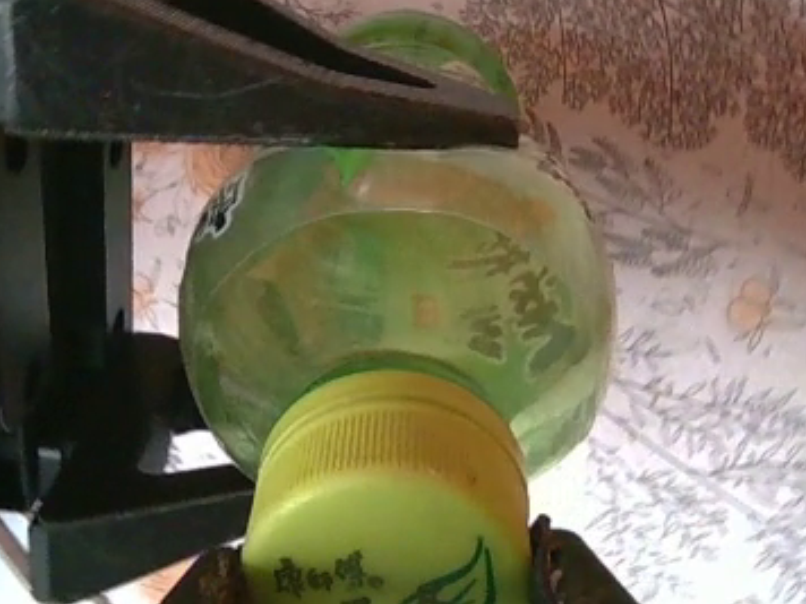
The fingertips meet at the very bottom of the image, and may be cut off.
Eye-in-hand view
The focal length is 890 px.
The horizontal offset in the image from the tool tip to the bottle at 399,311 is 2mm to the right.
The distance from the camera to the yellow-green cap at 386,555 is 84mm.
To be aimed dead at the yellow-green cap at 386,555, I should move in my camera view up.
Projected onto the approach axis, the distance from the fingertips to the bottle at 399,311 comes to 25mm.
